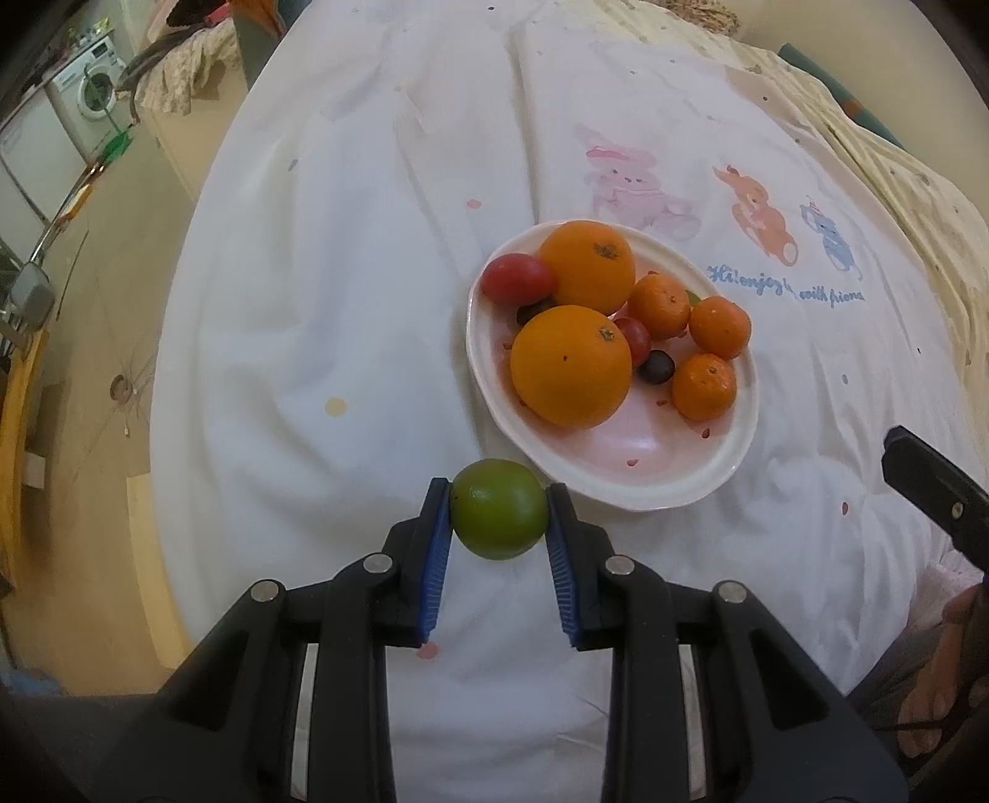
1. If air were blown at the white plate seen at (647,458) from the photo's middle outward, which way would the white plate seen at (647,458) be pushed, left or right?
Right.
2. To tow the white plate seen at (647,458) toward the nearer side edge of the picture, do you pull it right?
Yes.
